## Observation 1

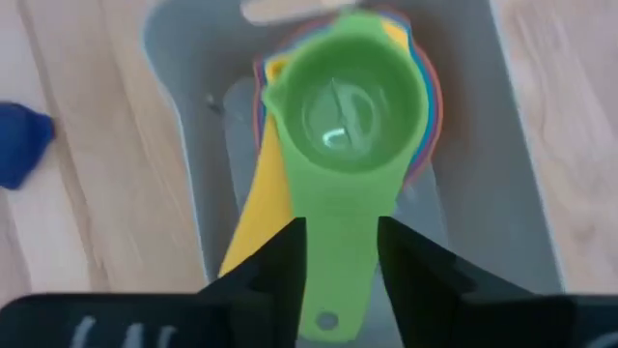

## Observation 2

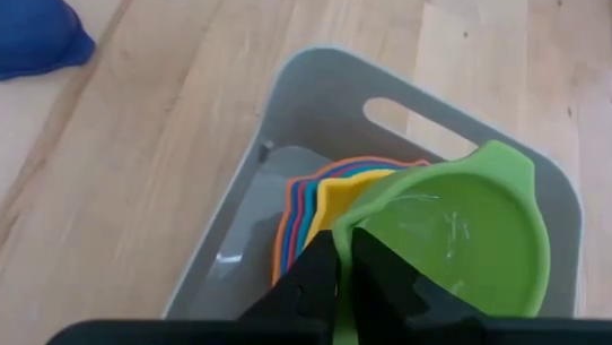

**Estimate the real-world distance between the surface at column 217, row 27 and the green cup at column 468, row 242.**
18.8 cm.

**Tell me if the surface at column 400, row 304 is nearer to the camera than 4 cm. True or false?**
False.

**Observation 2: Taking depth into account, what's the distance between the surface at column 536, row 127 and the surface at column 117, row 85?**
28.1 cm.

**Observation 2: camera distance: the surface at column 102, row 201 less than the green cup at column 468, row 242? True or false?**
False.

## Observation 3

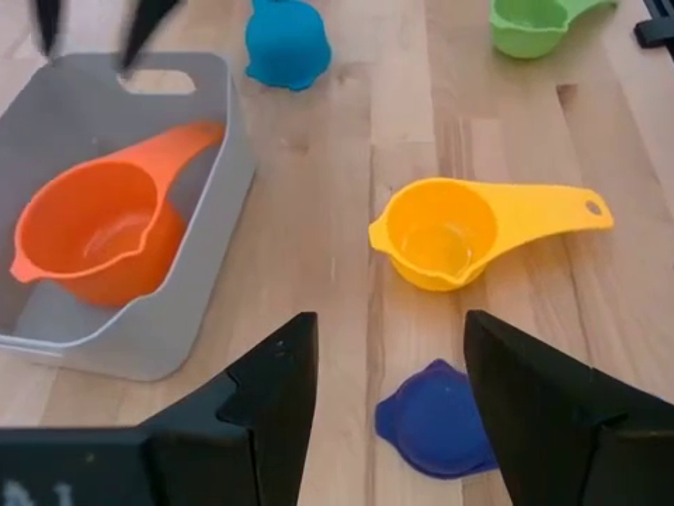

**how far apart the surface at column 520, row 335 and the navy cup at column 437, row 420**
13.4 cm.

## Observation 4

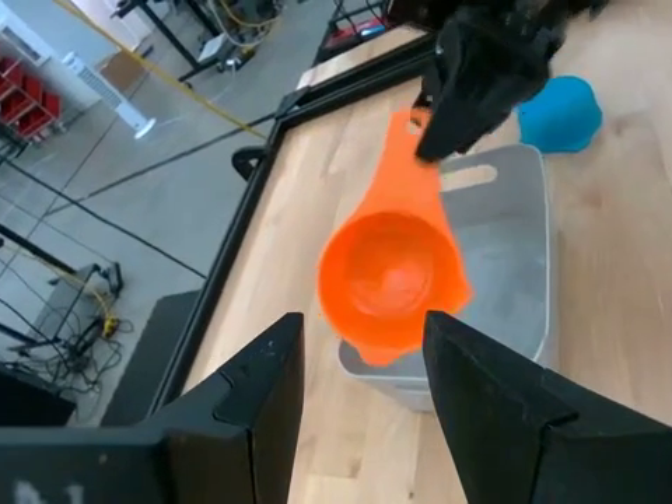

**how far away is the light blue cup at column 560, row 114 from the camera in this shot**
40.5 cm.

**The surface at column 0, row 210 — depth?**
394.6 cm.

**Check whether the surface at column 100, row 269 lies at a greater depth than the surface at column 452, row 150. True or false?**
True.

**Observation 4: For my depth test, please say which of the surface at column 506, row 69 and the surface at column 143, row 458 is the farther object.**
The surface at column 506, row 69.

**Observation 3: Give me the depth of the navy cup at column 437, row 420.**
20.8 cm.

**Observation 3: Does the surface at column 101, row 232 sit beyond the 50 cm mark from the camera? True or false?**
False.

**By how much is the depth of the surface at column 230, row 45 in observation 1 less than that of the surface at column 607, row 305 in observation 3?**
9.4 cm.

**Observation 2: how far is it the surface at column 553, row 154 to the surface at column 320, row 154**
18.0 cm.

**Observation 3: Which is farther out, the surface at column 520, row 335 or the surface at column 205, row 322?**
The surface at column 205, row 322.

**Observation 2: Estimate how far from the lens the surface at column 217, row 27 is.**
22.5 cm.

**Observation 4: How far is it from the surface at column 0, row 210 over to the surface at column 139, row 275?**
214.4 cm.

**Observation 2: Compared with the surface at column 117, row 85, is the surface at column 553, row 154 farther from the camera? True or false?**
True.

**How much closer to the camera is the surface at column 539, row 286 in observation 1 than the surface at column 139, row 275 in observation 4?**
270.1 cm.

